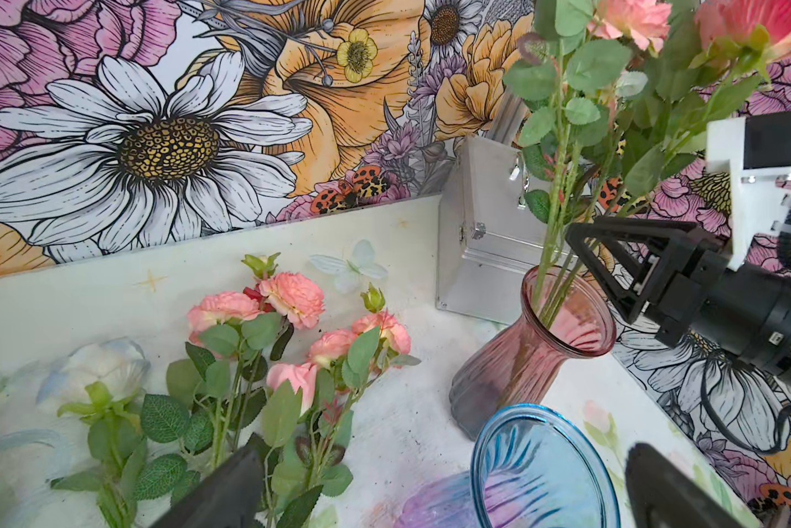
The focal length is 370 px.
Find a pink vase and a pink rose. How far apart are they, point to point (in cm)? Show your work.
Pink vase: pixel (510, 373), depth ≈ 40.1 cm
Pink rose: pixel (291, 292), depth ≈ 42.7 cm
Difference across the image ≈ 25.8 cm
Depth difference = 42.7 - 40.1 = 2.6 cm
Total distance = √(difference across the image² + depth difference²) = √(25.8² + 2.6²) = 25.9 cm
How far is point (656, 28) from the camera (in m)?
0.27
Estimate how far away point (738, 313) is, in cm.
24.3
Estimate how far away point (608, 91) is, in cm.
28.7
